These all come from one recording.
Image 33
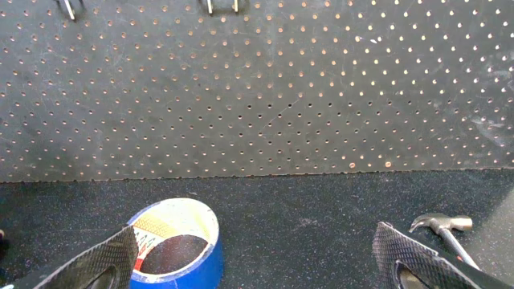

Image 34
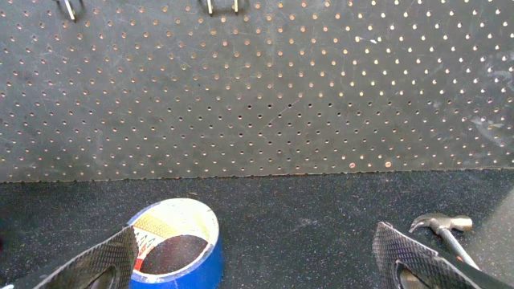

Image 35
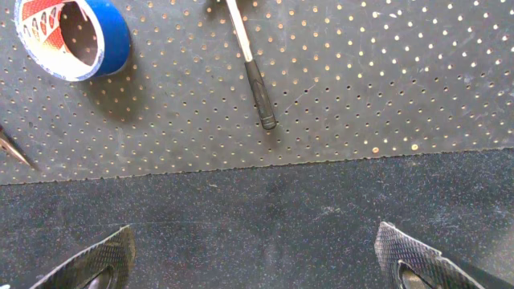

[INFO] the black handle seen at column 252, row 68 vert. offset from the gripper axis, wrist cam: 0.008 meters up
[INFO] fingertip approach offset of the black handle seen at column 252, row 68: 0.245 meters
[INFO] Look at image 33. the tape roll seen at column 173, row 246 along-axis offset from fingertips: 0.123 meters
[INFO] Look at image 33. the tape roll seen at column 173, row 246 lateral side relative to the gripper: Left
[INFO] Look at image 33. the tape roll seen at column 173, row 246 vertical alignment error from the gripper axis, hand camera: 0.154 meters down
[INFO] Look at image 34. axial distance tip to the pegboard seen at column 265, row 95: 0.251 meters
